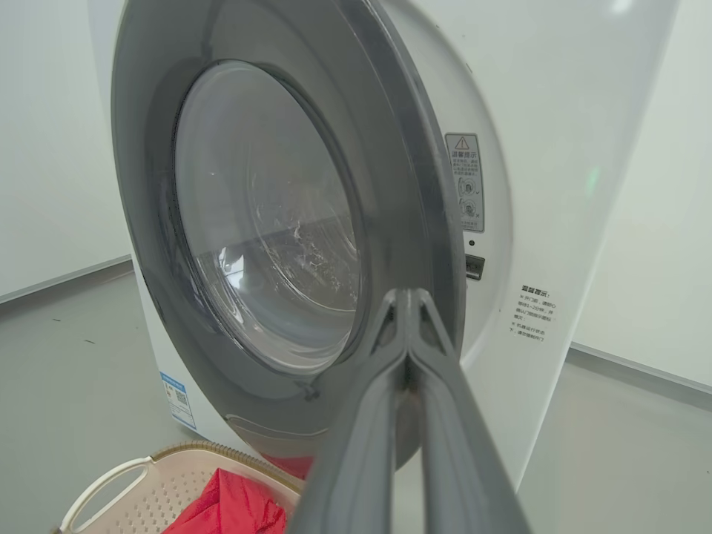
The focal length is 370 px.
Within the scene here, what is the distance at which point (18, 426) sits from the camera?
65.2 centimetres

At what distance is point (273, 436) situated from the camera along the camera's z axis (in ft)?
1.176

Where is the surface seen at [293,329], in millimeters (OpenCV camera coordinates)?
(-68, 70, 413)

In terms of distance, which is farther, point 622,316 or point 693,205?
point 622,316

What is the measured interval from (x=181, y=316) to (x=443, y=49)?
0.383m

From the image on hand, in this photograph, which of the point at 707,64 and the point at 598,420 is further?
the point at 598,420

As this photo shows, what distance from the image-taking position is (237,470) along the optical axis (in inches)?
18.04

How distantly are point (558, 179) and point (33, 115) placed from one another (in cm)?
99.4

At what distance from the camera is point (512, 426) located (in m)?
0.302

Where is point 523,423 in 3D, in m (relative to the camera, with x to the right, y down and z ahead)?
(0.143, 0.134, 0.295)

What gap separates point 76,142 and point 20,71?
0.168 m

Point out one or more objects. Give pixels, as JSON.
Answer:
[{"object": "warning label", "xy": [464, 182]}]

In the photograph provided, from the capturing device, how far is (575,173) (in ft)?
0.703

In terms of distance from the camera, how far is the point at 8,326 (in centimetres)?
89.3

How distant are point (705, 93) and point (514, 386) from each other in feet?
2.092

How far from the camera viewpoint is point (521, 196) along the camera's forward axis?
0.772ft

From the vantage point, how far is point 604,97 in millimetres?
193

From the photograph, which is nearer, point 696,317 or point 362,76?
point 362,76
